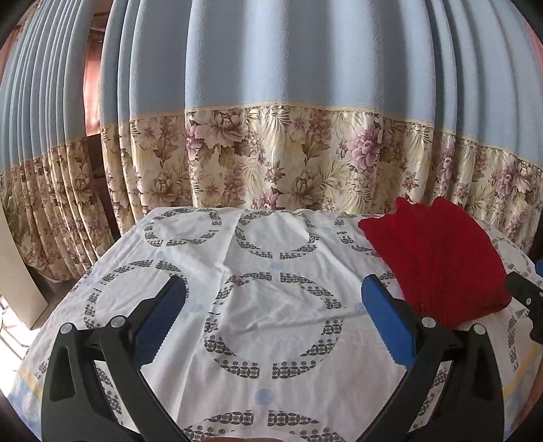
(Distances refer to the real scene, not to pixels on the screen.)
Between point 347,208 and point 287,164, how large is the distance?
0.215m

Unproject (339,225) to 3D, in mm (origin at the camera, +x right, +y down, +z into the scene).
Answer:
(133, 9, 403)

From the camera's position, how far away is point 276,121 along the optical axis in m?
0.493

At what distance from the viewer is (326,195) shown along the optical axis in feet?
2.132

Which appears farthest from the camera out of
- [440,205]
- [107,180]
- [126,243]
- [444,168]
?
[107,180]

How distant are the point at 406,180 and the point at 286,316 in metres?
0.563

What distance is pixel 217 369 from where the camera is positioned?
0.166 m

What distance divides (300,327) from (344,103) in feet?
1.775

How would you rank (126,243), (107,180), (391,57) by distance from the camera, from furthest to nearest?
1. (107,180)
2. (391,57)
3. (126,243)

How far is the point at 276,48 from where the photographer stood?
40.8 cm

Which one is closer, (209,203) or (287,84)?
(287,84)

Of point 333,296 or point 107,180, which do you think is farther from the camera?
point 107,180

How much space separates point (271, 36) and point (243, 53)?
11.6 cm

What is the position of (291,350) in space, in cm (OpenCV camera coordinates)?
(2.0, 13.2, 19.0)

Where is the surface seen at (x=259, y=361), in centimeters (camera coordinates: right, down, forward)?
(-1.2, 13.8, 17.8)

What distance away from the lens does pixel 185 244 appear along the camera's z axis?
351 mm

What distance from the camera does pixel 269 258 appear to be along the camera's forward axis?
334 mm

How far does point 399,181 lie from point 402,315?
661mm

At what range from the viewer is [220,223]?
0.432 meters

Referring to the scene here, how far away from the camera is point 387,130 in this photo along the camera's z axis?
57.1 cm

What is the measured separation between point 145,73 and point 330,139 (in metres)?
0.596

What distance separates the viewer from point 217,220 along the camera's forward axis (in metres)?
0.442

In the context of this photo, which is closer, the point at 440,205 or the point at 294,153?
the point at 440,205
